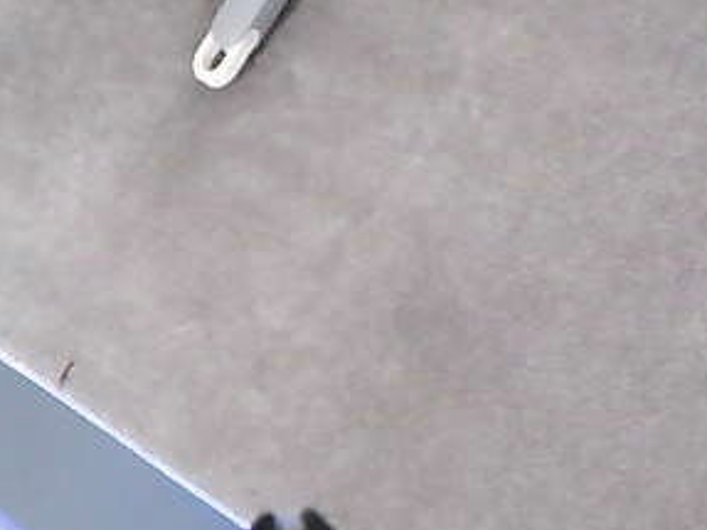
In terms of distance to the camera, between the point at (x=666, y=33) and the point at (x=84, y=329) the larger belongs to the point at (x=84, y=329).
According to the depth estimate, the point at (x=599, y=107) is 33 centimetres from the camera.
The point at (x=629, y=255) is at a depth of 31 centimetres.
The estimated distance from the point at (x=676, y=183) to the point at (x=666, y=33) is 5 centimetres.
